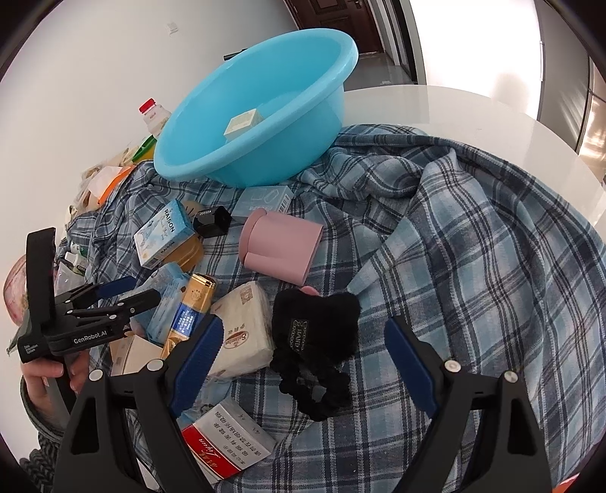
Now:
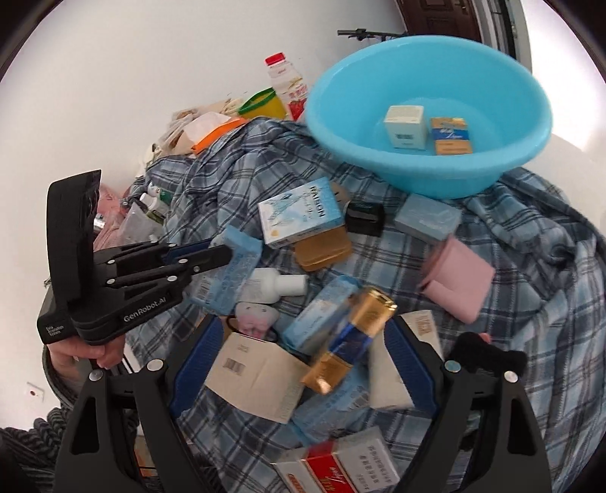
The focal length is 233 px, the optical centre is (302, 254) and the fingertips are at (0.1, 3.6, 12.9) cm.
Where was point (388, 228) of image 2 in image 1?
[233, 224]
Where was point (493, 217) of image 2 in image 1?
[325, 179]
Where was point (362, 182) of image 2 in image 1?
[216, 194]
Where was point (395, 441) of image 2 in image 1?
[263, 413]
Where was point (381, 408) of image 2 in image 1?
[218, 375]
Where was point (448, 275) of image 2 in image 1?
[263, 244]
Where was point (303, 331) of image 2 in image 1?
[155, 325]
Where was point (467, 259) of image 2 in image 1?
[285, 225]
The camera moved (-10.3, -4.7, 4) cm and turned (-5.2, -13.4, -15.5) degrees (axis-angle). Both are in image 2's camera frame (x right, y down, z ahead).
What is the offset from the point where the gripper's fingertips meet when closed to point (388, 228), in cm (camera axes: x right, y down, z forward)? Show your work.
Same point in image 1: (233, 224)
Lens distortion: too large to triangulate
Estimated depth: about 25.4 cm
Right of the camera: about 10.0 cm
Down from the camera: about -3.0 cm
From the fingertips = (right, down, depth) - fingertips = (10.0, -3.0, 25.4) - (0.1, 3.6, 12.9) = (9.9, -6.6, 12.5) cm
Between the fingers? no
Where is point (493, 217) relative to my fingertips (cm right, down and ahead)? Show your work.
Same point in image 1: (325, 179)
Lens distortion: too large to triangulate
Estimated depth: about 19.1 cm
Right of the camera: about 21.3 cm
Down from the camera: about -4.2 cm
From the fingertips = (right, down, depth) - fingertips = (21.3, -4.2, 19.1) - (0.1, 3.6, 12.9) = (21.2, -7.8, 6.2) cm
Between the fingers? no
